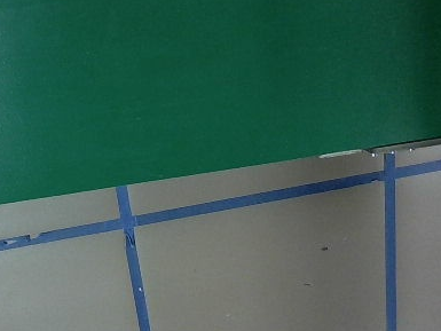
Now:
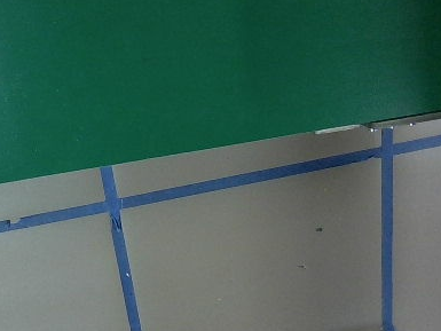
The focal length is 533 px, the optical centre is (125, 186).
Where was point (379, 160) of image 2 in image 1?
[382, 183]
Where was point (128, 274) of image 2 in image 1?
[141, 289]
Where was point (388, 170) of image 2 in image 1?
[391, 192]
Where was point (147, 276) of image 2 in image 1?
[158, 291]
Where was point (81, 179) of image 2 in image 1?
[98, 198]
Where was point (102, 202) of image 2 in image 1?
[117, 219]
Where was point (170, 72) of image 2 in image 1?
[183, 100]
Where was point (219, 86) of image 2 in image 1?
[228, 113]
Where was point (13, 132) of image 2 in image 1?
[36, 153]
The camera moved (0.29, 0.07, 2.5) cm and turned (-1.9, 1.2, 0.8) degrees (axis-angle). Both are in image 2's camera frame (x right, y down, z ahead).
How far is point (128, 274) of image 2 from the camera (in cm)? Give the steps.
Same point in image 1: (141, 289)
Lens distortion: small
Without the rotation = (141, 289) rotated by (1.9, -1.2, -0.8) degrees = (131, 271)
Shift in x = 131 - 128 = 3 px, too small to triangulate
Depth ≈ 47.3 cm
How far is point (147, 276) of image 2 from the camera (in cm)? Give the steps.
Same point in image 1: (158, 291)
Lens distortion: small
Without the rotation = (158, 291) rotated by (1.9, -1.2, -0.8) degrees = (148, 272)
Shift in y = 272 - 276 = -4 px, too small to triangulate
Depth ≈ 47.5 cm
